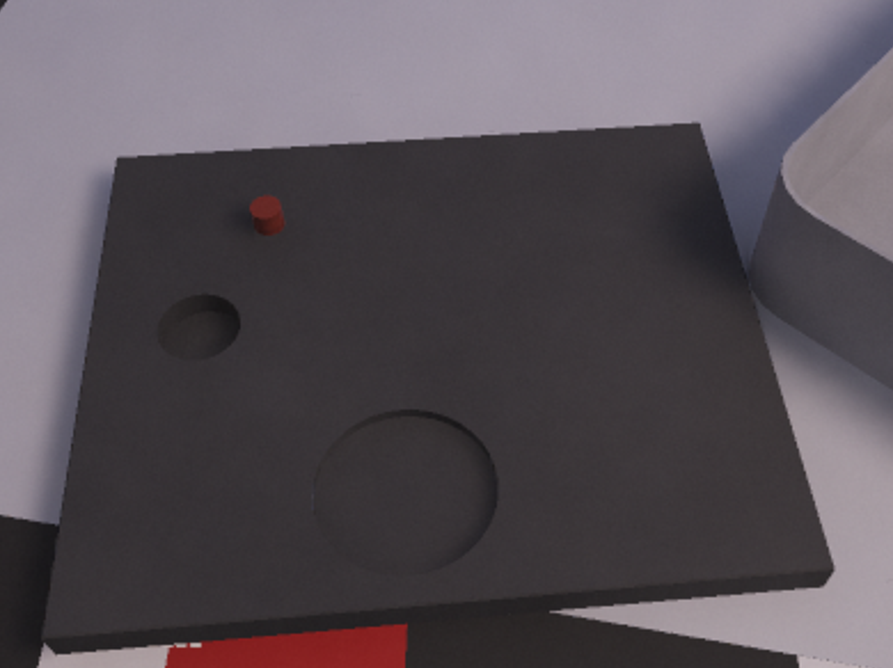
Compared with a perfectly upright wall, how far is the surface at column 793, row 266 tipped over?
approx. 0 deg
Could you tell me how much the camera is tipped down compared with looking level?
approx. 54 deg
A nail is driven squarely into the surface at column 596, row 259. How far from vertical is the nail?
approx. 0 deg
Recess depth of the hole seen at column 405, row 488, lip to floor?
approx. 0.3 cm
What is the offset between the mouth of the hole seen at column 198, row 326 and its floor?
approx. 0.7 cm
